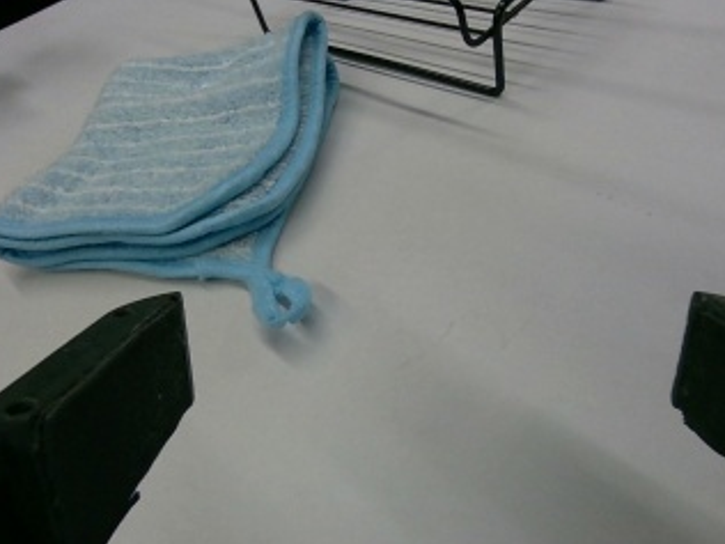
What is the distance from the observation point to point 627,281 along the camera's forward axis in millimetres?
161

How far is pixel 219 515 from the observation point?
145 mm

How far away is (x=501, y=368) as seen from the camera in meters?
0.152

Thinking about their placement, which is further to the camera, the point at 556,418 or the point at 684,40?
the point at 684,40

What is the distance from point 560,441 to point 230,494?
9.6 cm

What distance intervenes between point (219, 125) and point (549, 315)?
0.594ft

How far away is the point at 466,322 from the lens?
166 millimetres

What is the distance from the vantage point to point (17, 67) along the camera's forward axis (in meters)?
0.448

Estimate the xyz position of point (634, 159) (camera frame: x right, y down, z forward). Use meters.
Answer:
(0.109, -0.045, 0.195)

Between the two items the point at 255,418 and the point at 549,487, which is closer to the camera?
the point at 549,487

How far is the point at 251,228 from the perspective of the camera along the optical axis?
215 mm

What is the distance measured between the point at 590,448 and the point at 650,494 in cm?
1.7

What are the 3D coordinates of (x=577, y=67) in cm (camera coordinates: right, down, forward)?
(10.8, -10.3, 24.5)

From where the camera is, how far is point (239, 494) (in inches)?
5.80

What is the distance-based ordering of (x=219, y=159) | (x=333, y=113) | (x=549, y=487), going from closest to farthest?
(x=549, y=487), (x=219, y=159), (x=333, y=113)

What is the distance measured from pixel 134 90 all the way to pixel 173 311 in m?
0.251

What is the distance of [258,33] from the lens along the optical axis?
0.370 meters

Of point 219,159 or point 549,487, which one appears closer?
point 549,487

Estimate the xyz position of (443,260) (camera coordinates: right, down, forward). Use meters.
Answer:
(0.031, -0.004, 0.186)

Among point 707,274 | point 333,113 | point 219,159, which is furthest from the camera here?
point 333,113

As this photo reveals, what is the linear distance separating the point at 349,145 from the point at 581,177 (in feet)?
0.364

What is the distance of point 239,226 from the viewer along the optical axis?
213mm

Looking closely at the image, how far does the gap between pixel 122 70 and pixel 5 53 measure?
27.8 centimetres
